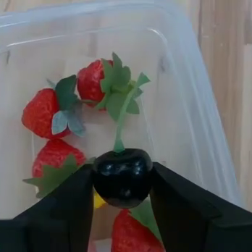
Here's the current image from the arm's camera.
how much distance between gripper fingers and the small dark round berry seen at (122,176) 2.1 centimeters
